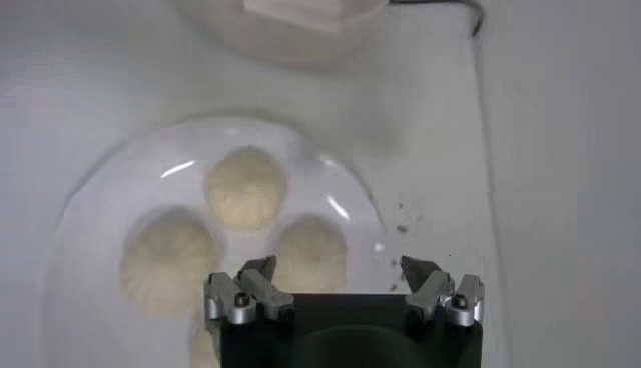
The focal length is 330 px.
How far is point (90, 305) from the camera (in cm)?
27.7
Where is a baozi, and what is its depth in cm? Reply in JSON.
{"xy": [312, 250], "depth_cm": 34.6}
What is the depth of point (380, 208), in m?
0.369
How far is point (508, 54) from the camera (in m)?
0.477
